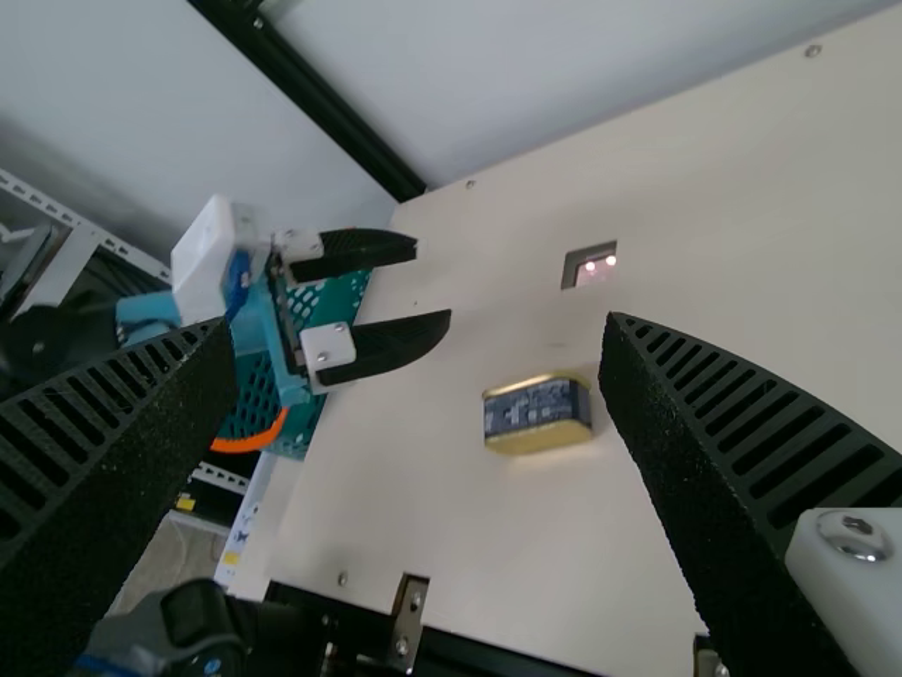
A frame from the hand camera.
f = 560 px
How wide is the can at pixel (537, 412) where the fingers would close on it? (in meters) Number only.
0.068
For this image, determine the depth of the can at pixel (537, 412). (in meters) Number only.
0.478
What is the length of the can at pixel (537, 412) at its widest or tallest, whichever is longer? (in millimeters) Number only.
97
